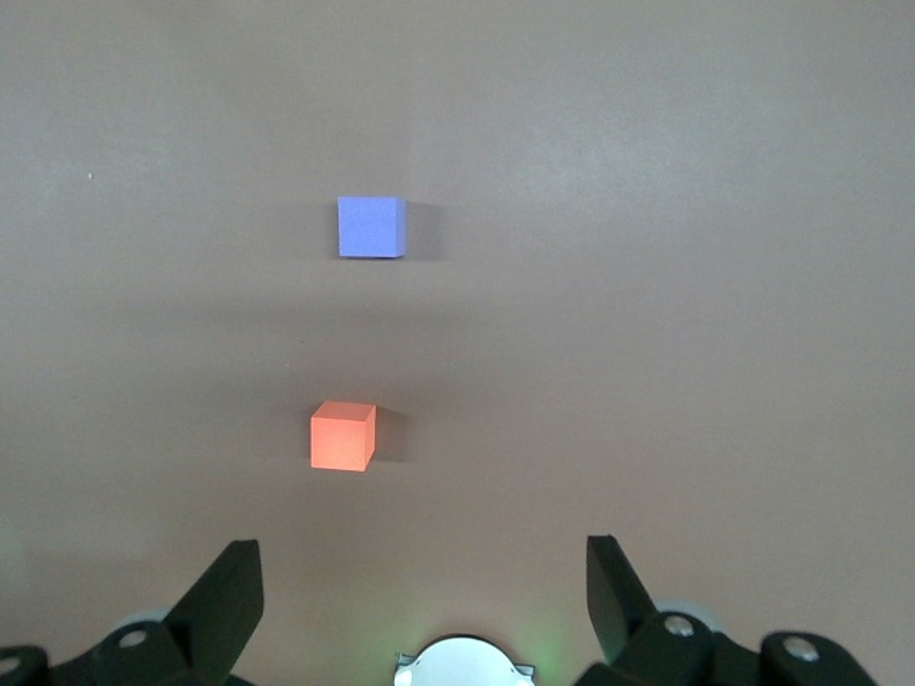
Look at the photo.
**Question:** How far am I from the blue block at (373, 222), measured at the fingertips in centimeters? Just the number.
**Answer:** 44.5

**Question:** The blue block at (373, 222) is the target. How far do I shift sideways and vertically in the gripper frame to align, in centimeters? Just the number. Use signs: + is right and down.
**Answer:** (-7.4, -13.7)

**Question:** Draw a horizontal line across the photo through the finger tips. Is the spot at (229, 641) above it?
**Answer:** no

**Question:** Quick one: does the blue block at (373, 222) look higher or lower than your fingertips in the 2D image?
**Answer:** higher

